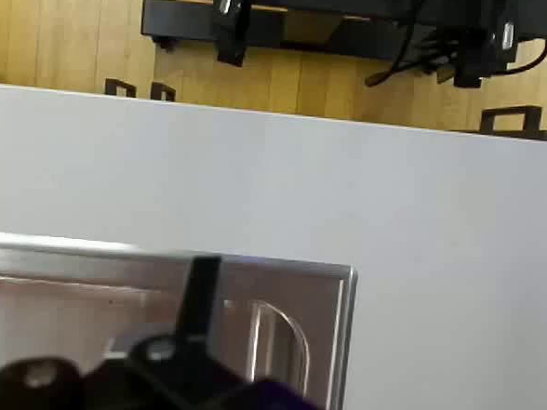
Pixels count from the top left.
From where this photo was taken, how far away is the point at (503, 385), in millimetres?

~541mm

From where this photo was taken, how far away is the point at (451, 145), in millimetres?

~524mm

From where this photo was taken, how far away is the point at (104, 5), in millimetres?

~1389mm

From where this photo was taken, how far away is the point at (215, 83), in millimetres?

~1343mm

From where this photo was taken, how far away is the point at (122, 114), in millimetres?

~515mm

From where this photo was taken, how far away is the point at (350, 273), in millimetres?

~525mm

